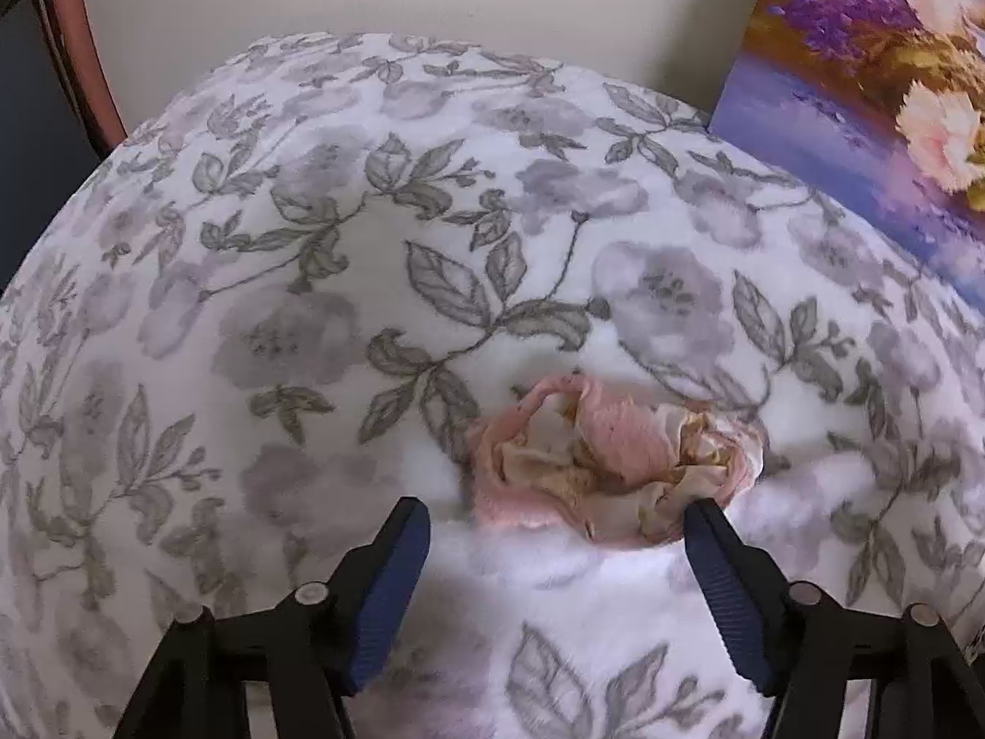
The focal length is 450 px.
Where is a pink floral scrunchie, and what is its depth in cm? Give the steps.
Pixel: (601, 462)
Edge pixels: (601, 543), (625, 394)
Size in pixels = sqrt((625 - 601)^2 + (543 - 394)^2) = 151 px
True size ≈ 4.5 cm
Depth = focal length * true size / size in pixels = 450 * 4.5 / 151 = 13.4 cm
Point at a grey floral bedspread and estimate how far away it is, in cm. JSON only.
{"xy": [261, 333], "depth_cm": 16.7}
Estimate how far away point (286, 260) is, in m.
0.18
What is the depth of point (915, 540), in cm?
15.9
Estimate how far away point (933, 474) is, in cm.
16.4
